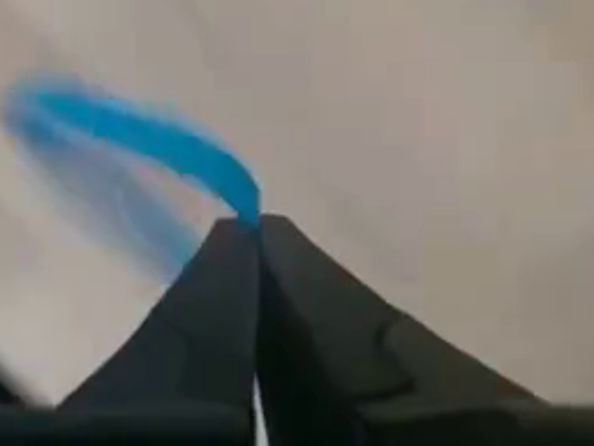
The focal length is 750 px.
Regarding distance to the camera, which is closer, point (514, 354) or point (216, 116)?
point (216, 116)

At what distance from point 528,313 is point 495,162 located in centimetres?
4.6

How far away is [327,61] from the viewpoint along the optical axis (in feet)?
0.619

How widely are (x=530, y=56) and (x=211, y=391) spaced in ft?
0.497

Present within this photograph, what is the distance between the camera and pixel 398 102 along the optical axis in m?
0.194

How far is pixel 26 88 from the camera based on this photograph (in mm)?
190

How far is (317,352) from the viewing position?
0.235 ft

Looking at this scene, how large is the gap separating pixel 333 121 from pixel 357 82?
0.46 inches

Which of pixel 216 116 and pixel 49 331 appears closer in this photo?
pixel 216 116

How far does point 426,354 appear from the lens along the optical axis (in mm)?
73

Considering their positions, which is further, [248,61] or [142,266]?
[142,266]

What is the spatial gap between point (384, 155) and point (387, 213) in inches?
0.65

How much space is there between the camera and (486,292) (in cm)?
21.8

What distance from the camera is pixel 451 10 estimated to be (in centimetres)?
18.4

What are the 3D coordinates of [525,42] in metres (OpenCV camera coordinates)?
(0.054, -0.043, 0.188)

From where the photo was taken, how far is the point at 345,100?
0.193 m

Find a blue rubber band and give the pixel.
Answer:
(128,146)

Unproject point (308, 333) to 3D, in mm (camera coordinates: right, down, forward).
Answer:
(1, 10, 75)
